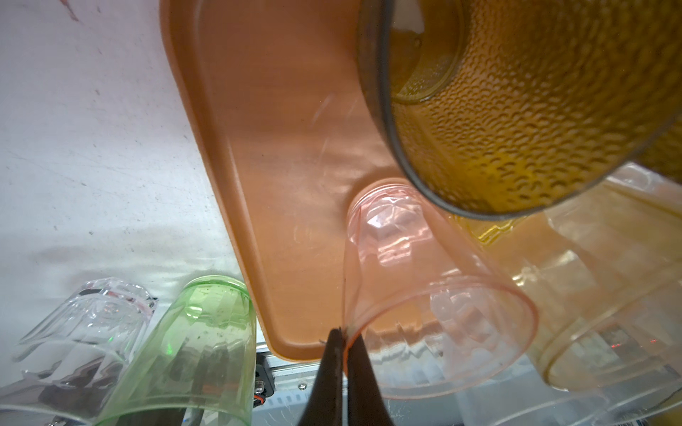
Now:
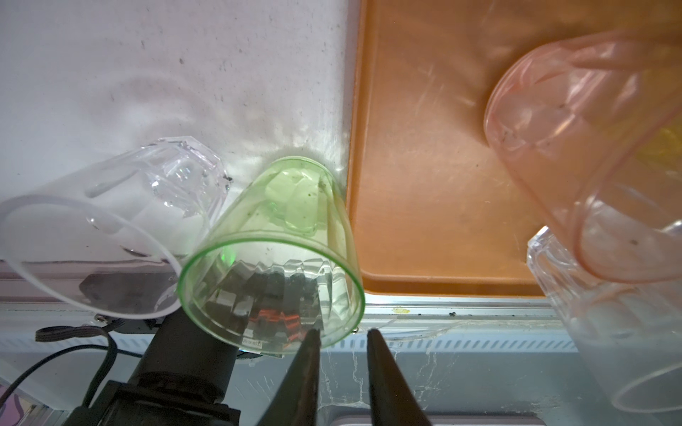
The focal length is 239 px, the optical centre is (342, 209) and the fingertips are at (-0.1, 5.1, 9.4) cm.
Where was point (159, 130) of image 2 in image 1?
[84, 276]
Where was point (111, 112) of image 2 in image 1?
[34, 272]
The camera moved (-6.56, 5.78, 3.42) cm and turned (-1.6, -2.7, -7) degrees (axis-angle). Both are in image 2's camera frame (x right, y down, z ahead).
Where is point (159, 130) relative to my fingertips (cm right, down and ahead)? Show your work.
Match in image 1: (84, 276)
Lens distortion: small, but non-square pixels can throw off triangulation
Depth by eye ≈ 13.3 cm
Right of the camera ≈ -10.2 cm
Down from the camera ≈ -4.1 cm
From the fingertips = (right, down, depth) - fingertips = (-10.2, -4.1, 13.3) - (-0.1, 5.1, 9.4) = (-10.1, -9.2, 3.9) cm
Between the fingers? no
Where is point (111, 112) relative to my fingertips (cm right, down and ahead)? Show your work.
Match in image 1: (34, 272)
Lens distortion: small, but non-square pixels can throw off triangulation
Depth by eye ≈ 12.7 cm
Right of the camera ≈ -12.3 cm
Down from the camera ≈ -4.8 cm
From the fingertips = (right, down, depth) - fingertips = (-12.3, -4.8, 12.7) - (-0.1, 5.1, 9.4) = (-12.2, -9.9, 3.3) cm
Between the fingers? no
